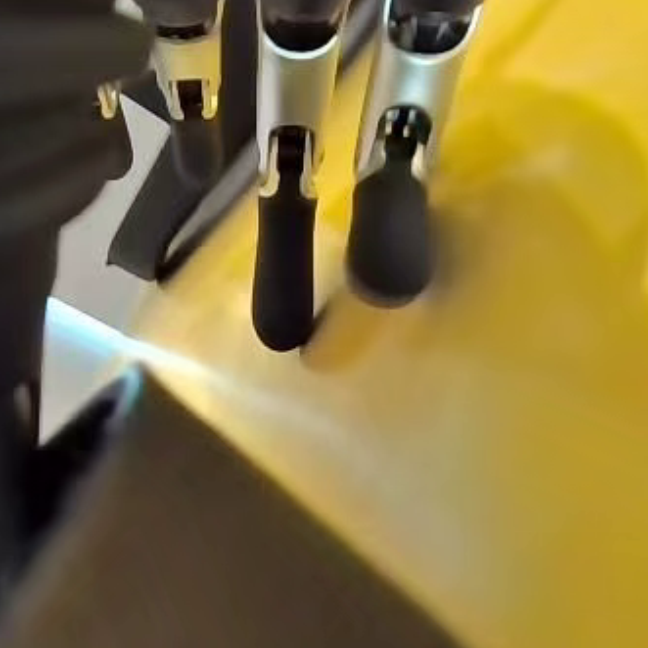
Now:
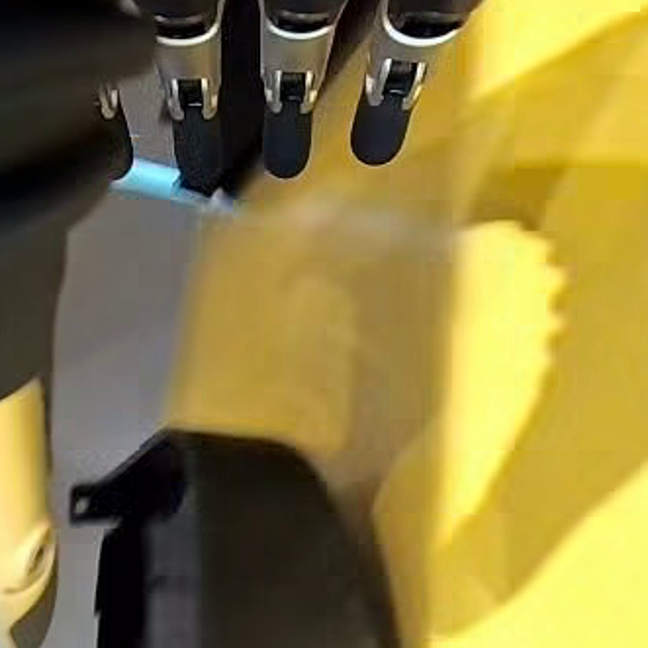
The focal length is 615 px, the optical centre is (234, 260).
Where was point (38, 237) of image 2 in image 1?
on the gripper
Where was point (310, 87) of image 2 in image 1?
on the gripper
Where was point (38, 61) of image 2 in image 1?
on the gripper
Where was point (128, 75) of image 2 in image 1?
on the gripper
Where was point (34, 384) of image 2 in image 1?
on the gripper
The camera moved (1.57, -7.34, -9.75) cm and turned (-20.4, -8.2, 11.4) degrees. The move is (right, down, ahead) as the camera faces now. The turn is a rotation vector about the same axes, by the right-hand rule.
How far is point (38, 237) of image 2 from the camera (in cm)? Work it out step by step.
In image 1: it moves with the camera, so can't triangulate
Estimated depth: about 6.1 cm
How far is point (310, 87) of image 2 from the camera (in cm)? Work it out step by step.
In image 1: it moves with the camera, so can't triangulate
Estimated depth: about 16.7 cm
